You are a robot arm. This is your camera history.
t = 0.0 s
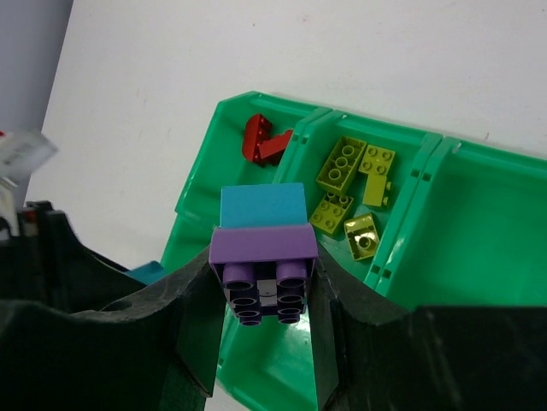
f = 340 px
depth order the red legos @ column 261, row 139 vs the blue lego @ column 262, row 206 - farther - The red legos.
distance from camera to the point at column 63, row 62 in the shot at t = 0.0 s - 707 mm.
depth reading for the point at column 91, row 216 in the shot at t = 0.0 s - 592 mm.
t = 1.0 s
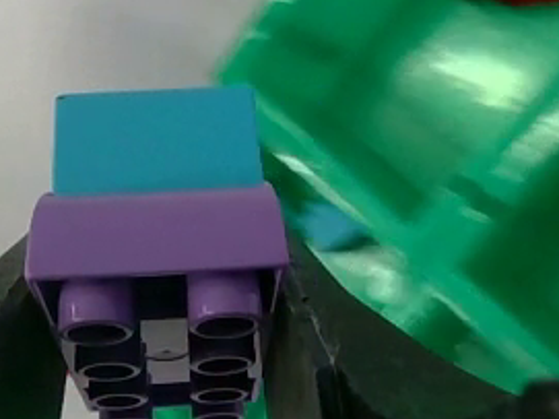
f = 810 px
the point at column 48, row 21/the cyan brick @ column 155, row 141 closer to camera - The cyan brick @ column 155, row 141.
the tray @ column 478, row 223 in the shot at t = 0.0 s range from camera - 327 mm.
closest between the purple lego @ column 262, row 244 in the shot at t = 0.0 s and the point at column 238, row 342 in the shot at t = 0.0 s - The purple lego @ column 262, row 244 in the shot at t = 0.0 s.
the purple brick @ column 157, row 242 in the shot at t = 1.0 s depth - 108 mm.
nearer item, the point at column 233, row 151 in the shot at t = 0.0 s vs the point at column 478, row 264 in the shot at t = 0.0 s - The point at column 478, row 264 in the shot at t = 0.0 s.
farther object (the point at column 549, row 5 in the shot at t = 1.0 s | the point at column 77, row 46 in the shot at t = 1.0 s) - The point at column 77, row 46 in the shot at t = 1.0 s.
